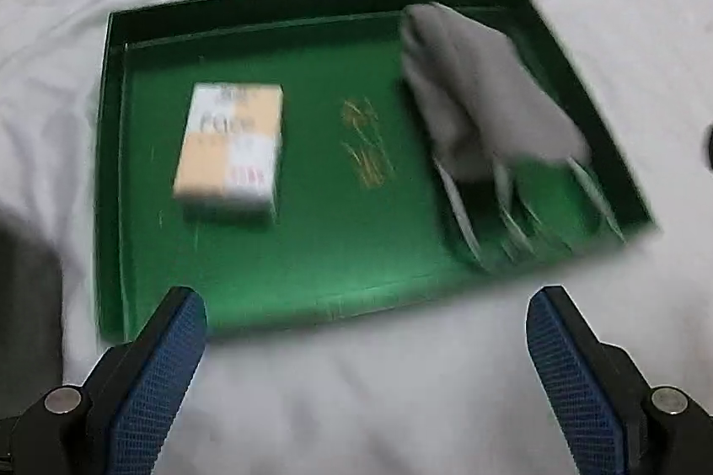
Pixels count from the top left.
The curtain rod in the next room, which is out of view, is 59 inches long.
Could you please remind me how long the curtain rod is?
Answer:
The curtain rod is 59 inches long.
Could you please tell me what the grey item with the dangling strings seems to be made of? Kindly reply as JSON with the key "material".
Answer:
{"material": "fabric"}
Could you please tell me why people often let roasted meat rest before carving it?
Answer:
Resting helps the meat hold on to its juices when it is carved.
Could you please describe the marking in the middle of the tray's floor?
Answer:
There is a cluster of thin, gold-coloured lines there.
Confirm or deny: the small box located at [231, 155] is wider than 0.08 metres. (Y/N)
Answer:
N
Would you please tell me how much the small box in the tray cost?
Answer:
I'm sorry, but I can't tell the price of the box from a photo.
